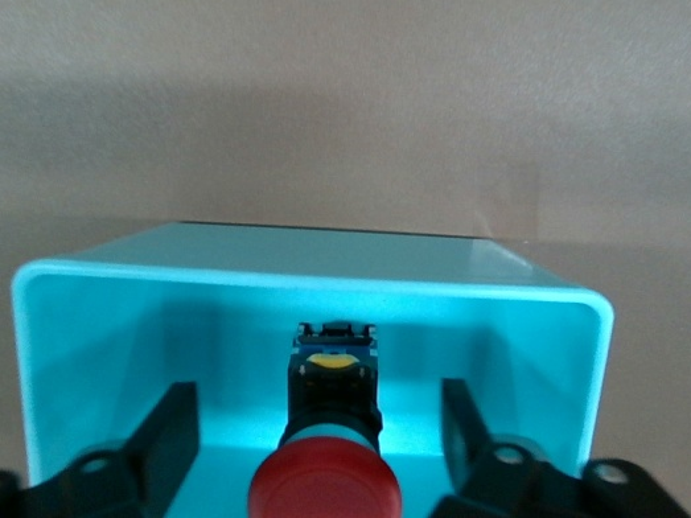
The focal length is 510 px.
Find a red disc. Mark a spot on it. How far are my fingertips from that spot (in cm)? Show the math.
Where the fingertips would meet: at (320, 400), depth: about 16.4 cm
Red disc: at (317, 477), depth: about 11.7 cm
Ahead = object depth - fingertip depth = 11.7 - 16.4 = -4.7 cm
Right of the fingertips: about 0.2 cm
Down from the fingertips: about 0.0 cm
Distance = sqrt(ahead^2 + right^2 + down^2) = sqrt((-4.7)^2 + 0.2^2 + 0.0^2) = 4.7 cm
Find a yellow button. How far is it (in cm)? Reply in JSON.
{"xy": [324, 360], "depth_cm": 15.5}
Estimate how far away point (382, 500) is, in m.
0.118
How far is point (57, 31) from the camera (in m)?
0.175
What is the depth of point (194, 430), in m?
0.153
